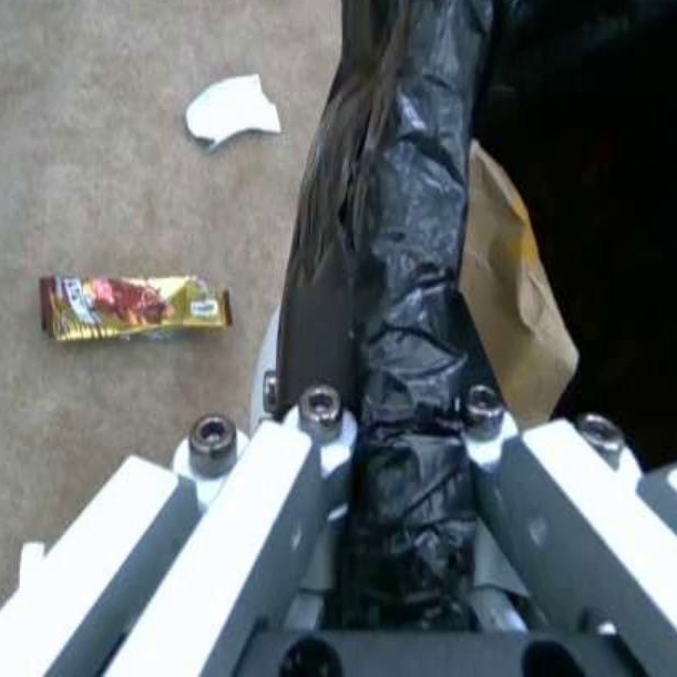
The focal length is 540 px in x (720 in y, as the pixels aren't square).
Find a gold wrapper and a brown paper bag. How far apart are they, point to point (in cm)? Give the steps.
Gold wrapper: pixel (133, 307), depth ≈ 58.4 cm
Brown paper bag: pixel (510, 307), depth ≈ 19.9 cm
Difference in the image plane ≈ 27.2 cm
Depth difference = 58.4 - 19.9 = 38.5 cm
Straight-line distance = √(difference in the image plane² + depth difference²) = √(27.2² + 38.5²) = 47.1 cm
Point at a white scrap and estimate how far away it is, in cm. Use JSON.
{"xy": [232, 105], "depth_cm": 76.6}
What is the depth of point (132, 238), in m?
0.637
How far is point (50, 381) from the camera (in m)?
0.537
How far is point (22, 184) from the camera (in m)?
0.608
